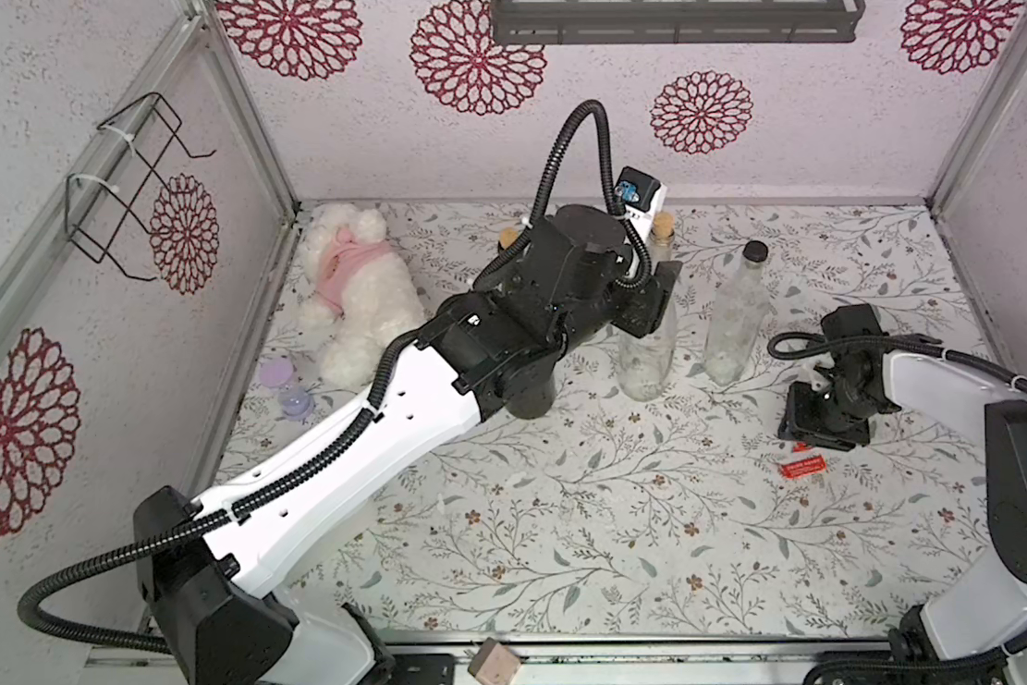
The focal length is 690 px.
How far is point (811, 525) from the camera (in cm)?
87.4
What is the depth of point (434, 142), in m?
1.177
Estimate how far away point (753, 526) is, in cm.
87.6
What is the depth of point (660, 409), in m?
0.983
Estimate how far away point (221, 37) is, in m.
1.006
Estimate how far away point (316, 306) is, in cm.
105.1
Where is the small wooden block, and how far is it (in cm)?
(495, 666), 75.4 cm
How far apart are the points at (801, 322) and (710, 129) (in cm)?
35.9
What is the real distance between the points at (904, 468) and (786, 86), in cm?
60.0
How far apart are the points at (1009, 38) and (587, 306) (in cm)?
87.6
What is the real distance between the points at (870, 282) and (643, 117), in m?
0.462
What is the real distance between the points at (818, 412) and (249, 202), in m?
0.965
